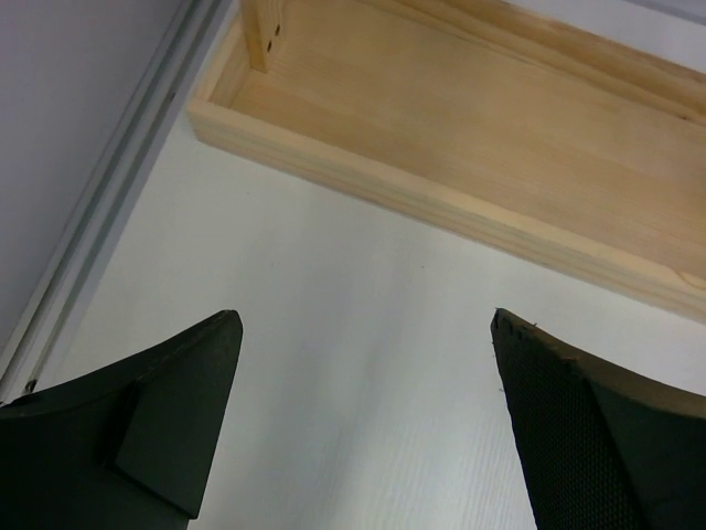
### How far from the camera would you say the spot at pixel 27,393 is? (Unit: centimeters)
35 centimeters

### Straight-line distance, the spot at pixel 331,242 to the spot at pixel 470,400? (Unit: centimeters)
19 centimeters

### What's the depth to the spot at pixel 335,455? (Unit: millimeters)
349 millimeters

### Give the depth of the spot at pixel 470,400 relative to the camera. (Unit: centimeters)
37 centimeters

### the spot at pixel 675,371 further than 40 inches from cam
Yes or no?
no

